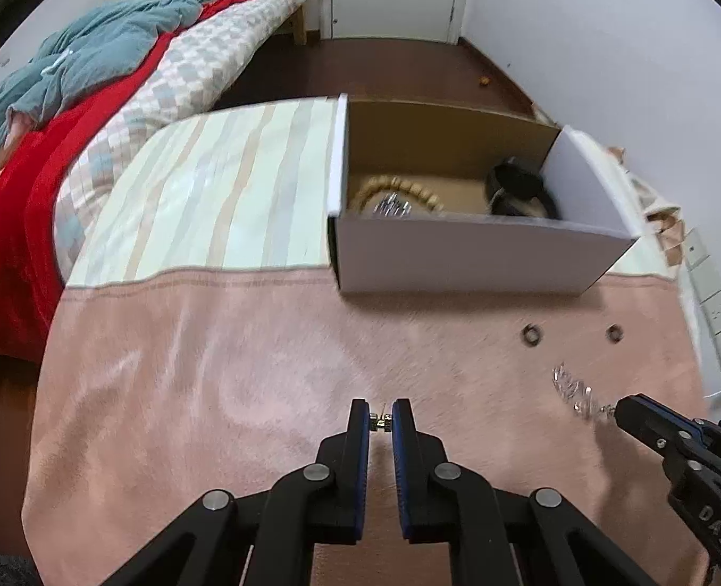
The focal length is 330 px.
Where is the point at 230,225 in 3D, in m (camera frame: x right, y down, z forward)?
(-0.095, -0.051, 0.223)

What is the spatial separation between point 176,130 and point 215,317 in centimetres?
27.5

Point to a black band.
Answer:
(522, 185)

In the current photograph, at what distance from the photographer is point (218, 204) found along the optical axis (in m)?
0.235

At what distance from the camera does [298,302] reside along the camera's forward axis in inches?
7.58

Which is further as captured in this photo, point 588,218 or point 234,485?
point 588,218

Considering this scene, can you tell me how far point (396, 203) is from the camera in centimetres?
22.8

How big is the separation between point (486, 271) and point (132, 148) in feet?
1.322

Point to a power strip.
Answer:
(716, 308)

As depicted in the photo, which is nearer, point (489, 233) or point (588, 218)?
point (489, 233)

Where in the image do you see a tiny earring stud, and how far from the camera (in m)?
(381, 422), 0.118 m

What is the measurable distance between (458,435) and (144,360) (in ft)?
0.630

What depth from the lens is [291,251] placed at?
211 mm

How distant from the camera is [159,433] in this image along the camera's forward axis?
149mm

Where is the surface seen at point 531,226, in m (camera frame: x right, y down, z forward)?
(0.081, -0.034, 0.139)

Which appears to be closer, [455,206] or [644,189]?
[455,206]

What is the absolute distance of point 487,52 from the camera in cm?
141.6

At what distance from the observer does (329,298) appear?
19.4cm

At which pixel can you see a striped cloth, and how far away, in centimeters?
(216, 185), 24.6 centimeters

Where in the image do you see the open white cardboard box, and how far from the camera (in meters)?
[471, 265], 0.170 meters

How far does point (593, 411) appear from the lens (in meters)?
0.156

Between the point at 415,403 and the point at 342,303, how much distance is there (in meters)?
0.072

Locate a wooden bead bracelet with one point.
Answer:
[404,188]
